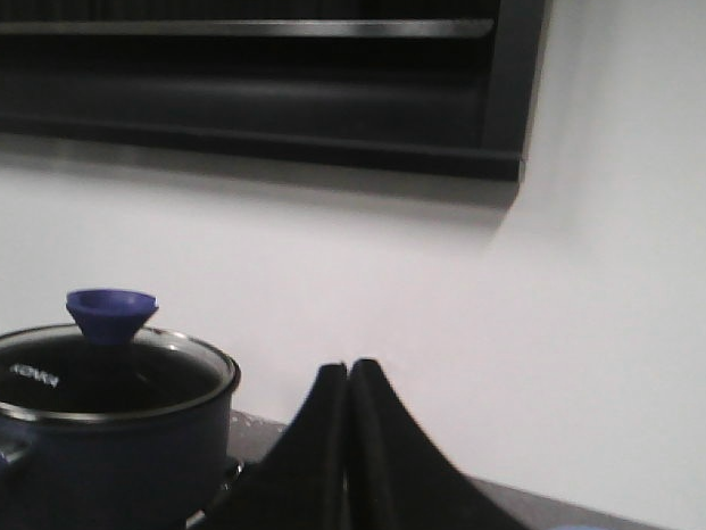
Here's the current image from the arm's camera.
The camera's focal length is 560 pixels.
<question>From the camera, how far is point column 266, row 286? Answer in cm. No need to be exact. Tell me briefly.</question>
<answer>Roughly 63 centimetres from the viewpoint.</answer>
<question>Please give distance of point column 591, row 404 from point column 403, row 157. Answer in cm. No need to be exact. Answer in a sentence.</question>
<answer>It's about 29 centimetres.</answer>
<question>how far away is point column 183, row 104 from point column 65, row 282
Answer in cm. No need to be exact. Answer in a sentence.</question>
<answer>My estimate is 31 centimetres.</answer>
<question>i need the depth for point column 524, row 166
Answer in cm. No need to be exact. Answer in a sentence.</question>
<answer>The camera is 50 centimetres from point column 524, row 166.</answer>
<question>Has point column 642, row 448 got more than 30 centimetres of space between it and the camera? Yes or no?</question>
<answer>Yes</answer>
<question>How far away from the viewer does point column 183, row 104 sit? Answer in cm. No need to be exact. Tell me briefly.</question>
<answer>Maybe 58 centimetres.</answer>
<question>please estimate depth for point column 403, row 157
Answer in cm. No need to be exact. Tell me briefly.</question>
<answer>Close to 50 centimetres.</answer>
<question>Which is at less depth: point column 591, row 404 or point column 65, row 282? Tell me briefly.</question>
<answer>Looks like point column 591, row 404.</answer>
